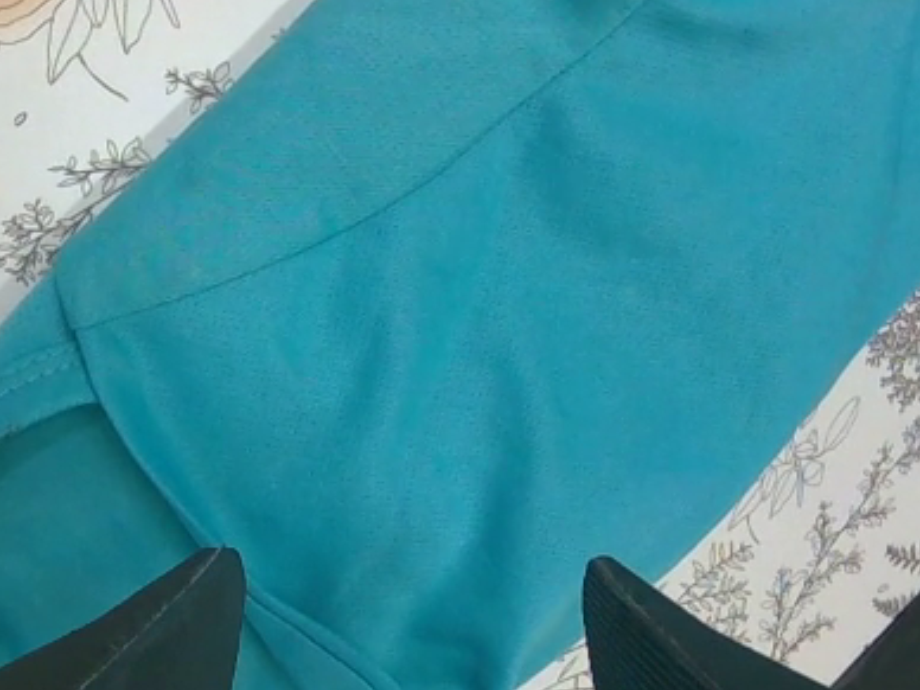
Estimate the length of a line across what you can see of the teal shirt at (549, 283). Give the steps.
Real span ≈ 15.7 cm
Edge pixels: (280, 42), (759, 471)
Span in pixels = sqrt((759 - 280)^2 + (471 - 42)^2) = 643 px
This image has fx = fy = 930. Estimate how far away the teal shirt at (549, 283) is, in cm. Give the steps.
Depth = focal length * real span / span in pixels = 930 * 15.7 / 643 = 22.7 cm
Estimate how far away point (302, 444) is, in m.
0.211
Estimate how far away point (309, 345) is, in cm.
20.8
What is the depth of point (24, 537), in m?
0.203
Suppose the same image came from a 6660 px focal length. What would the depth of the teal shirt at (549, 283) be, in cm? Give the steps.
Depth = focal length * real span / span in pixels = 6660 * 15.7 / 643 = 162.6 cm
